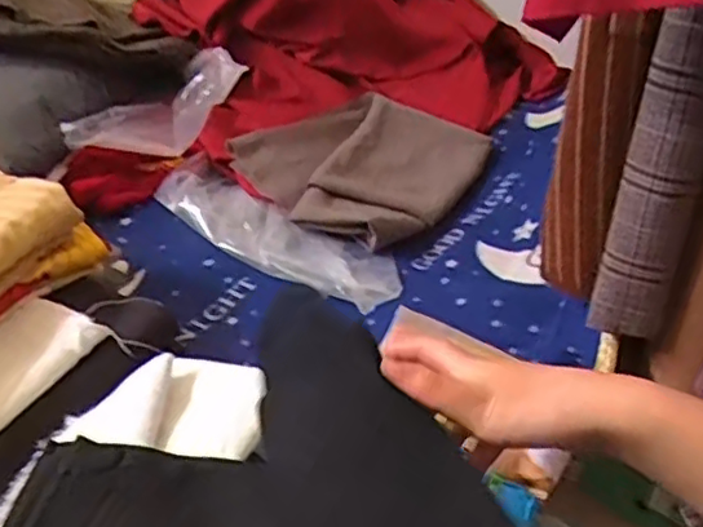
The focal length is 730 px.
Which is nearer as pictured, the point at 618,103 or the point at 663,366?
the point at 618,103

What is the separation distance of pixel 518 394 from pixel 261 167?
56.3 centimetres

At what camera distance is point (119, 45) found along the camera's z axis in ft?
3.103

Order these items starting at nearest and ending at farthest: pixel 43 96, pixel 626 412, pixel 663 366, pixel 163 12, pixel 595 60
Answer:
pixel 626 412
pixel 595 60
pixel 663 366
pixel 43 96
pixel 163 12

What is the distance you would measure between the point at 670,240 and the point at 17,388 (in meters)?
0.537

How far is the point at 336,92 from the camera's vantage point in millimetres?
1008

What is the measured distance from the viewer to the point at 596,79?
1.816ft

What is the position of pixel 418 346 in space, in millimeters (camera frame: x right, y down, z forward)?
(40, 50, 435)

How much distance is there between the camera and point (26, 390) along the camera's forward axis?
585 millimetres

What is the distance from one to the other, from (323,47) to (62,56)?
13.66 inches

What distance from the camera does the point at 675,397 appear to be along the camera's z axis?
0.356 m

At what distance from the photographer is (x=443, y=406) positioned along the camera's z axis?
0.371m

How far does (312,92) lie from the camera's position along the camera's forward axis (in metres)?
1.009

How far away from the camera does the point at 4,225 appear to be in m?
0.636

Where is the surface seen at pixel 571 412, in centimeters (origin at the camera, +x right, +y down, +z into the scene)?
(10.7, 7.2, 35.5)

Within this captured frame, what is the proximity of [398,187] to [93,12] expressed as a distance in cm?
49.6

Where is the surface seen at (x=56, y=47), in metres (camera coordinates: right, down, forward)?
(-0.354, -0.259, 0.878)

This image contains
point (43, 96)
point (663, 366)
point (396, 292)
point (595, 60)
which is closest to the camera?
point (595, 60)

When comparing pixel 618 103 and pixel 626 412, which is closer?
pixel 626 412

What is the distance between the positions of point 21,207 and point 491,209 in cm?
53.4

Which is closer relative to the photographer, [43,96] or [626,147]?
[626,147]

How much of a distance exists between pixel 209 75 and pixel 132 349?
405 mm

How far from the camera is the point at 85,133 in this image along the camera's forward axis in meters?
0.869
